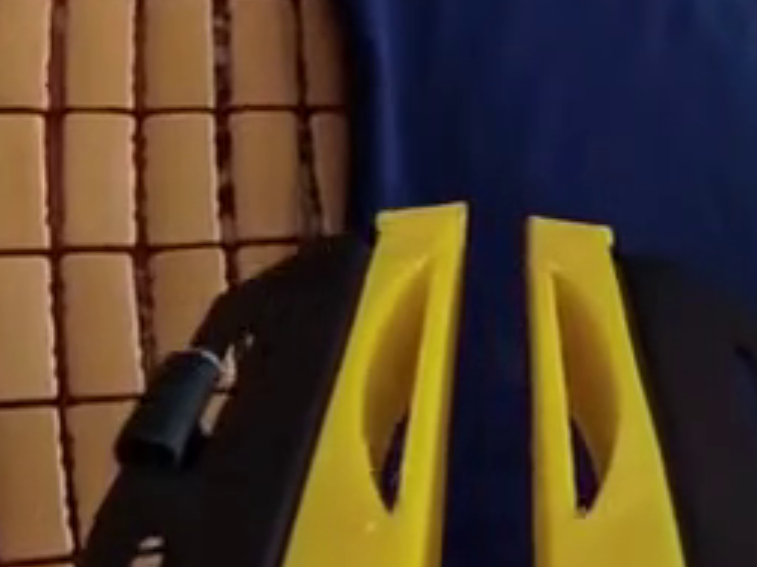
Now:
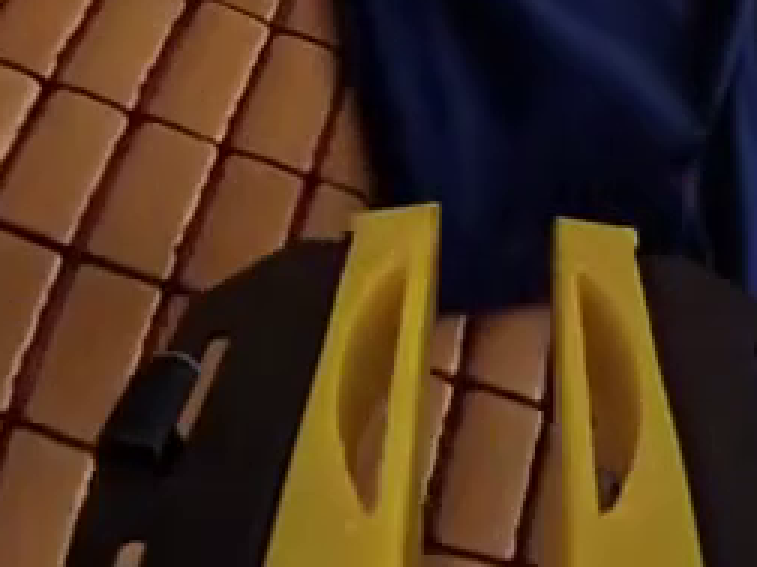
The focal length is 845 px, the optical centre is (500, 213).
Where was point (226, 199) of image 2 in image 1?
out of view
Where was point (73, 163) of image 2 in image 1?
out of view
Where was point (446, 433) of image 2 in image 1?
out of view
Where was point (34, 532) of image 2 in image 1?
out of view
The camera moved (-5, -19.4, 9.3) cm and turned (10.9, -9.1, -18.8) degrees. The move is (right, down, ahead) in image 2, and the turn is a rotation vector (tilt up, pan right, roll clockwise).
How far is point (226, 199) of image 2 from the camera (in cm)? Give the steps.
Match in image 1: out of view, so can't triangulate
Depth by eye ≈ 23.1 cm
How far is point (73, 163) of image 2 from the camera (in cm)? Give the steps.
Match in image 1: out of view, so can't triangulate
Depth by eye ≈ 21.7 cm
